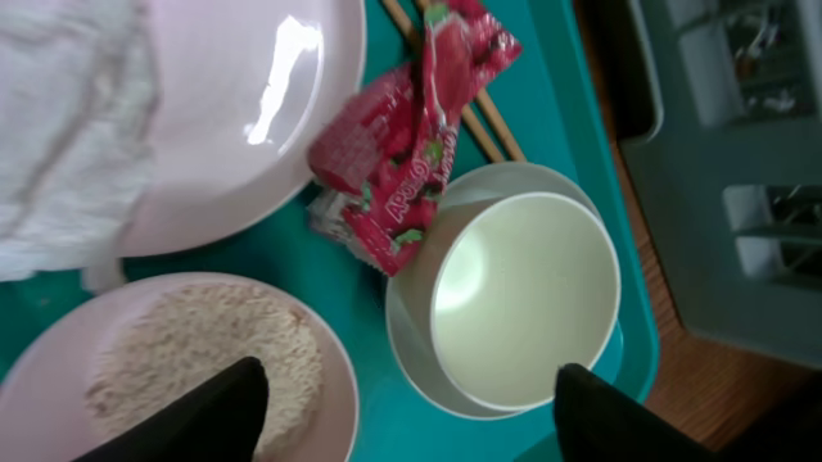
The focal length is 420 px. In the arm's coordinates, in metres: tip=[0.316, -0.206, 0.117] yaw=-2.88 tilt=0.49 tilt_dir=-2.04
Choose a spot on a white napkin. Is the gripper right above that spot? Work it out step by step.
White napkin: pixel (78, 78)
Spot straight below the gripper: (328, 277)
Error right in the image ≈ -0.089 m
Error up in the image ≈ 0.081 m
Image right, in the arm's axes = (cos(yaw), sin(yaw)) = (cos(-2.88), sin(-2.88)) = (-0.966, -0.259)
Image up, in the arm's axes = (-sin(yaw), cos(yaw)) = (0.259, -0.966)
Move = error right * image right + error up * image up = -0.089 * (-0.966, -0.259) + 0.081 * (0.259, -0.966) = (0.107, -0.055) m
Goal = tip + move = (0.316, -0.206) + (0.107, -0.055) = (0.423, -0.261) m
Distance to move = sqrt(0.107^2 + (-0.055)^2) = 0.120 m
Lined up (within 0.02 m)? 0.120 >= 0.02, so no
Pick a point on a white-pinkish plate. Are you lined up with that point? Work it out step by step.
White-pinkish plate: pixel (261, 58)
Spot straight below the gripper: (328, 277)
Error right in the image ≈ -0.029 m
Error up in the image ≈ 0.101 m
Image right, in the arm's axes = (cos(yaw), sin(yaw)) = (cos(-2.88), sin(-2.88)) = (-0.966, -0.259)
Image up, in the arm's axes = (-sin(yaw), cos(yaw)) = (0.259, -0.966)
Move = error right * image right + error up * image up = -0.029 * (-0.966, -0.259) + 0.101 * (0.259, -0.966) = (0.054, -0.090) m
Goal = tip + move = (0.316, -0.206) + (0.054, -0.090) = (0.370, -0.296) m
Distance to move = sqrt(0.054^2 + (-0.090)^2) = 0.105 m
Lined up (within 0.02 m)? 0.105 >= 0.02, so no
